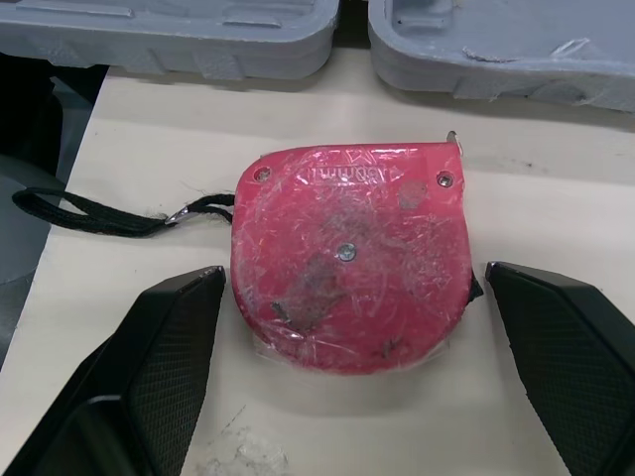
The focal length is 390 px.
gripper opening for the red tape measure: 54 millimeters
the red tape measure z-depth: 85 millimeters
